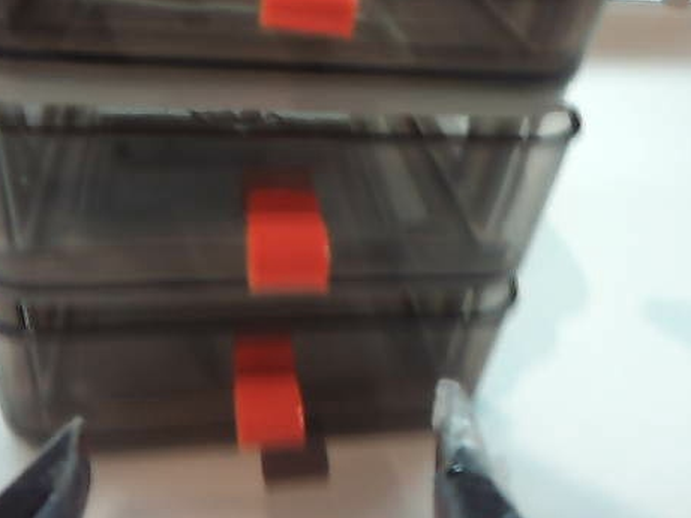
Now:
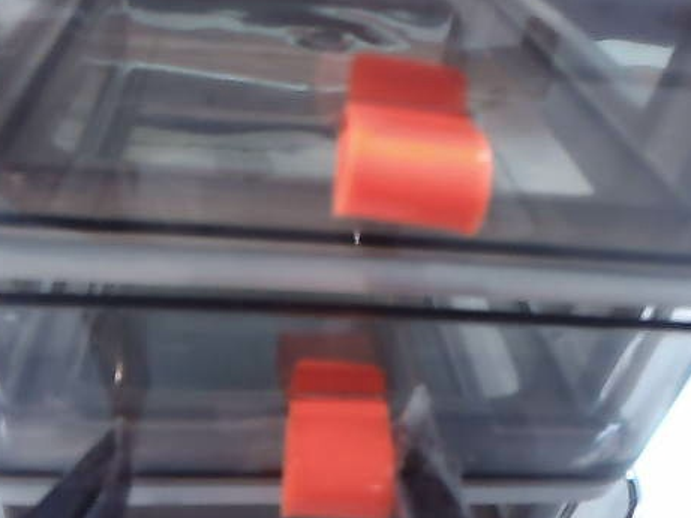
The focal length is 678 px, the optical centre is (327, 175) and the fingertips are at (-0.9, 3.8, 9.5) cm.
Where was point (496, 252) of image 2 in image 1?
[387, 75]
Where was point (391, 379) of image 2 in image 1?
[327, 206]
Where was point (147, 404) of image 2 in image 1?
[144, 228]
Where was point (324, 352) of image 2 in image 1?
[273, 185]
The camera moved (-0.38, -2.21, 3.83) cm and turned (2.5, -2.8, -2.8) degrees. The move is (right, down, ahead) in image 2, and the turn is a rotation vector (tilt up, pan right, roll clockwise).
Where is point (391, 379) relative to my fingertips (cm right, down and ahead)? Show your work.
In image 1: (327, 206)
Lens distortion: small
Corrected for the turn = (327, 206) rotated by (-2.5, 2.8, 2.8) degrees = (358, 237)
Shift in y = 237 − 379 = -142 px
Pixels from centre = 237 − 175 = 62 px
Depth = (focal length × move down − pixels from centre × move ahead) / shift = (678 × (-2.21) − 62 × 3.83) / (-142) = (-1498.38 − 237.46) / (-142) = -1735.84 / (-142) = 12.2 cm
Right of the camera = (x − centre x) × depth / focal length = (391 − 327) × 12.2 / 678 = 1.2 cm
Down from the camera = (y − centre y) × depth / focal length = (379 − 175) × 12.2 / 678 = 3.7 cm
Offset = (right, down, depth) − fingertips = (1.2, 3.7, 12.2) − (-0.9, 3.8, 9.5) = (2.1, -0.1, 2.7) cm
Is that point where the fingertips would close? no
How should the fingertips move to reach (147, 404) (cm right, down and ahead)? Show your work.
In image 1: (144, 228)
Lens distortion: small
Corrected for the turn = (144, 228) rotated by (-2.5, 2.8, 2.8) degrees = (175, 249)
Shift in y = 249 − 404 = -155 px
Pixels from centre = 249 − 175 = 74 px
Depth = (focal length × move down − pixels from centre × move ahead) / shift = (678 × (-2.21) − 74 × 3.83) / (-155) = (-1498.38 − 283.42) / (-155) = -1781.8 / (-155) = 11.5 cm
Right of the camera = (x − centre x) × depth / focal length = (147 − 327) × 11.5 / 678 = -3.1 cm
Down from the camera = (y − centre y) × depth / focal length = (404 − 175) × 11.5 / 678 = 3.9 cm
Offset = (right, down, depth) − fingertips = (-3.1, 3.9, 11.5) − (-0.9, 3.8, 9.5) = (-2.2, 0.1, 2.0) cm
Is that point where the fingertips would close? no
